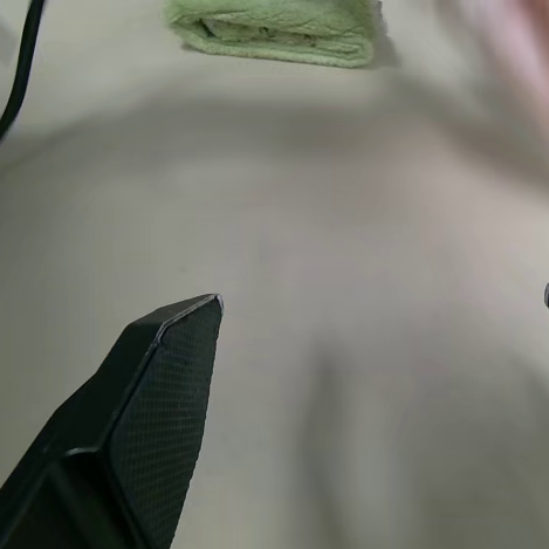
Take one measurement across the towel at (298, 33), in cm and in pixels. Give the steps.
True span ≈ 15.3 cm
Edges: (177, 33), (376, 33)
Span in pixels = 376 − 177 = 199 px
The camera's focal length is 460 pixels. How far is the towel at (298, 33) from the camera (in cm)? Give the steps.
Distance = focal length × true span / span in pixels = 460 × 15.3 / 199 = 35.4 cm
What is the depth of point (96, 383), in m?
0.063
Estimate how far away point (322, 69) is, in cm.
35.8
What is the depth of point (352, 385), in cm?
16.8
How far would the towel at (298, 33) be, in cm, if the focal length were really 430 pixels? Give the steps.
Distance = focal length × true span / span in pixels = 430 × 15.3 / 199 = 33.1 cm
